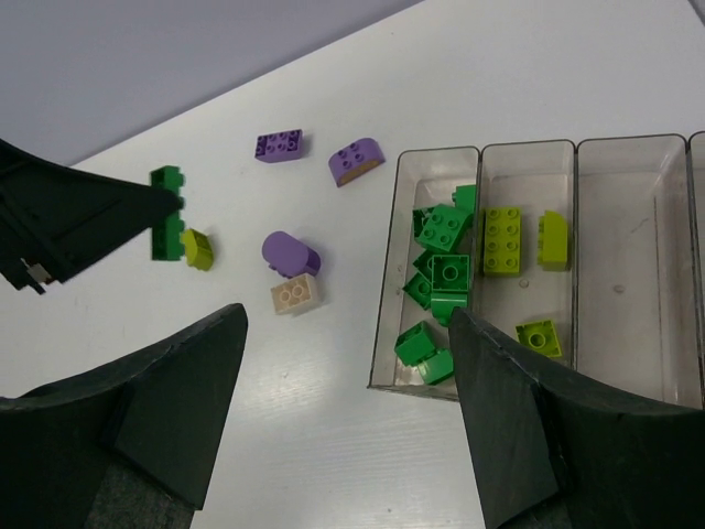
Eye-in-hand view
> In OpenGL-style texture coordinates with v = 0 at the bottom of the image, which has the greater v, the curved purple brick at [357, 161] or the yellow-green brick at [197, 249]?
The curved purple brick.
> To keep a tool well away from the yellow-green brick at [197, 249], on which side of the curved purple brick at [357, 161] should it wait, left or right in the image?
Right.
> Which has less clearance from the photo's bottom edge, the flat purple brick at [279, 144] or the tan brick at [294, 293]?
The tan brick.
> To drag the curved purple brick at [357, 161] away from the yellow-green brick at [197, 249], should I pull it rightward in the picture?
Yes.
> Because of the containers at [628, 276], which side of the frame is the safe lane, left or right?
Left.
